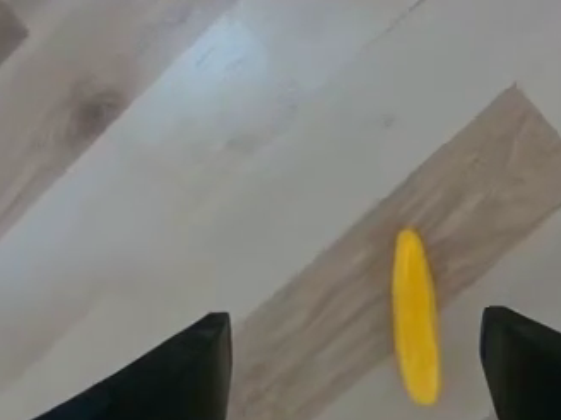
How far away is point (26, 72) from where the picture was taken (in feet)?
0.681

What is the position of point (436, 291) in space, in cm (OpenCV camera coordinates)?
(5.8, 3.0, 20.3)

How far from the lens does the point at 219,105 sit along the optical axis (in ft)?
0.666

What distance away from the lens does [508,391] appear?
91 millimetres

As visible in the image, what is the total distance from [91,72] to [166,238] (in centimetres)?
6.6

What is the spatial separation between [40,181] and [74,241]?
0.026 metres

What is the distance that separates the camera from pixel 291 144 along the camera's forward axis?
0.202 metres

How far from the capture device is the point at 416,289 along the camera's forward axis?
192 mm

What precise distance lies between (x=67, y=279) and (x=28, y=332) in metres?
0.027

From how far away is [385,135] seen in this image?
199 mm

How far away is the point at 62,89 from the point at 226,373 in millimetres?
148

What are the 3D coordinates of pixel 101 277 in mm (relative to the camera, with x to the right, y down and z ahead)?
(-68, 26, 213)

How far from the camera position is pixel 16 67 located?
0.208 metres

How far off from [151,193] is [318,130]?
0.066 meters

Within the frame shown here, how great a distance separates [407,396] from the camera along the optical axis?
207 millimetres

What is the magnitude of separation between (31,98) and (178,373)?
0.544 feet

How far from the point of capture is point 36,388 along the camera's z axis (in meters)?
0.219

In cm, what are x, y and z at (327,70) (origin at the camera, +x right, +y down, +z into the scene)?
(1.7, -4.9, 19.8)
